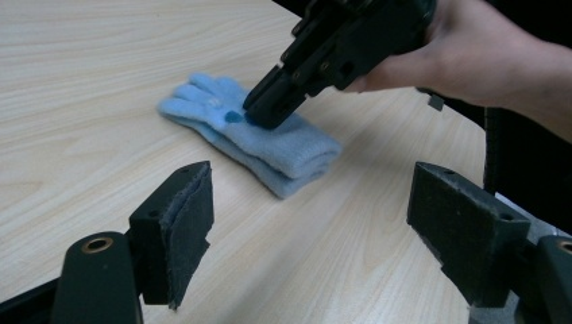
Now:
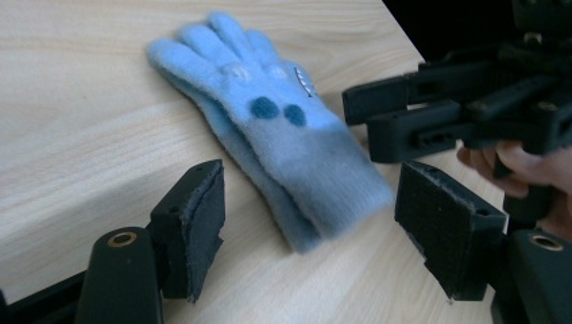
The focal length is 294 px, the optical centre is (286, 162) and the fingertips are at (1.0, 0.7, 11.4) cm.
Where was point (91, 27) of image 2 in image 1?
[122, 106]
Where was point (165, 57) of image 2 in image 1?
[167, 107]
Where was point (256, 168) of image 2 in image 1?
[239, 152]
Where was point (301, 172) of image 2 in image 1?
[264, 144]
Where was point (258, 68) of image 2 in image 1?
[227, 97]
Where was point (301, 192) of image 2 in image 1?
[268, 154]
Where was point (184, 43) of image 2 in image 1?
[177, 97]
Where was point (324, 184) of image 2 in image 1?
[279, 145]
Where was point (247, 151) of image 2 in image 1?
[231, 145]
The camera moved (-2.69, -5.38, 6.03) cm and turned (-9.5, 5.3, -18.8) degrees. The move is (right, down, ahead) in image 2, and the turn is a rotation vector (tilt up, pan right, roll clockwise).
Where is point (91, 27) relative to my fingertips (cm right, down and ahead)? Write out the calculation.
Same point in image 1: (122, 106)
Lens distortion: small
Without the rotation = (122, 106) rotated by (9.5, -5.3, 18.8) degrees = (112, -13)
Disparity in y = -13 - 27 = -40 px
Pixels from centre = -13 - 162 = -175 px
Depth = (focal length * move down - pixels from centre * move ahead) / disparity = (294 * (-5.38) - (-175) * 6.03) / (-40) = (-1581.72 - (-1055.25)) / (-40) = -526.47 / (-40) = 13.2 cm
Right of the camera = (x - centre x) * depth / focal length = (91 - 286) * 13.2 / 294 = -8.8 cm
Down from the camera = (y - centre y) * depth / focal length = (27 - 162) * 13.2 / 294 = -6.1 cm
Offset = (right, down, depth) - fingertips = (-8.8, -6.1, 13.2) - (1.0, 0.7, 11.4) = (-9.8, -6.8, 1.8) cm
Between the fingers? no
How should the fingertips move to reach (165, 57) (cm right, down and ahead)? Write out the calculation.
Same point in image 1: (167, 107)
Lens distortion: small
Without the rotation = (167, 107) rotated by (9.5, -5.3, 18.8) degrees = (162, 7)
Disparity in y = 7 - 57 = -50 px
Pixels from centre = 7 - 162 = -155 px
Depth = (focal length * move down - pixels from centre * move ahead) / disparity = (294 * (-5.38) - (-155) * 6.03) / (-50) = (-1581.72 - (-934.65)) / (-50) = -647.07 / (-50) = 12.9 cm
Right of the camera = (x - centre x) * depth / focal length = (165 - 286) * 12.9 / 294 = -5.3 cm
Down from the camera = (y - centre y) * depth / focal length = (57 - 162) * 12.9 / 294 = -4.6 cm
Offset = (right, down, depth) - fingertips = (-5.3, -4.6, 12.9) - (1.0, 0.7, 11.4) = (-6.3, -5.3, 1.5) cm
Between the fingers? no
